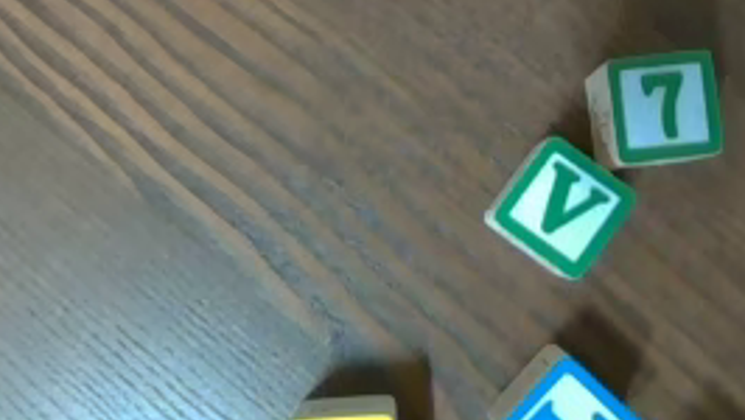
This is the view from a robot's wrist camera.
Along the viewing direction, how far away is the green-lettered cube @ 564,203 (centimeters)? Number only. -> 25.5
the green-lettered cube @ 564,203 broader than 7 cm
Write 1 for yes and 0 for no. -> 0
